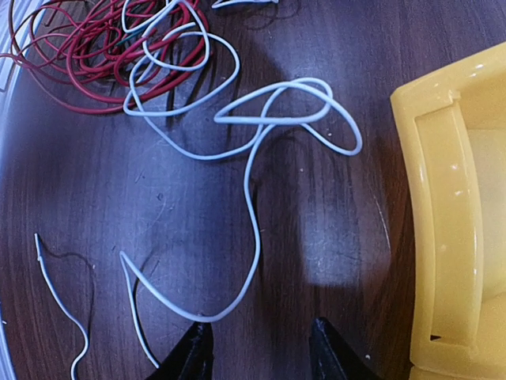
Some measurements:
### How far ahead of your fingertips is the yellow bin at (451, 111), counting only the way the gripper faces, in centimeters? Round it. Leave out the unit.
2

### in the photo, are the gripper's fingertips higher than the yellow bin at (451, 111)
no

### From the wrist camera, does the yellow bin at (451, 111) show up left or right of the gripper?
right

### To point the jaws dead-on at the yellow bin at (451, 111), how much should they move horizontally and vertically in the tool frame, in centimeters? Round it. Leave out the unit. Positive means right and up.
7, 8

